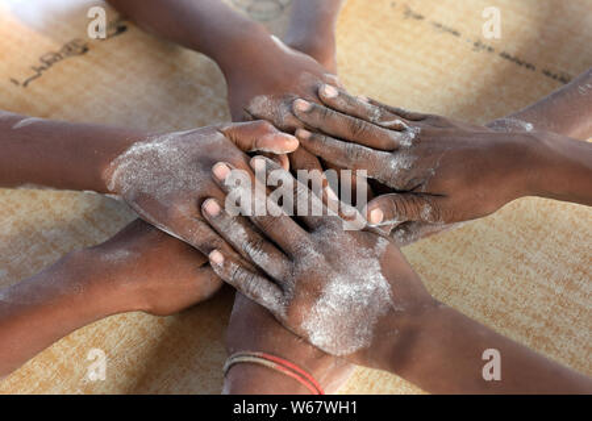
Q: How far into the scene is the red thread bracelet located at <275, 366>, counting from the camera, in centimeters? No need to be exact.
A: 54 centimeters or so.
